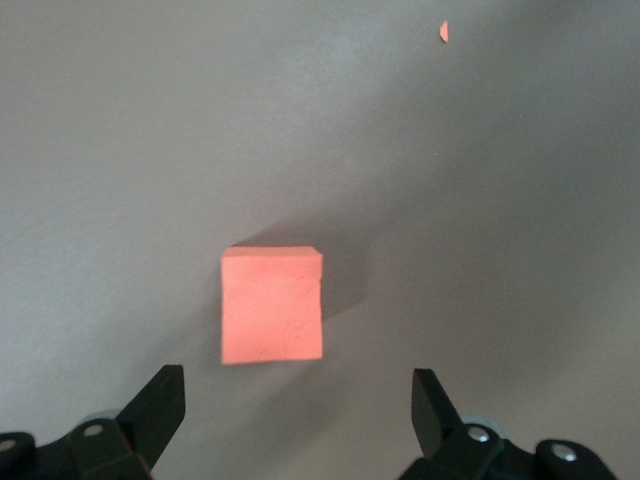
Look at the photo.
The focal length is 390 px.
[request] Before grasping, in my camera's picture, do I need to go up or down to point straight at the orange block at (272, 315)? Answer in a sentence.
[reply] Going by the hand-eye camera, the hand must shift toward the orange block at (272, 315) up.
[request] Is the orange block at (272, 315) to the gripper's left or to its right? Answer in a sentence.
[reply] Relative to my fingers, the orange block at (272, 315) is on my left.
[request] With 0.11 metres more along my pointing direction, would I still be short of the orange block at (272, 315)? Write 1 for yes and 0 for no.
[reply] 0
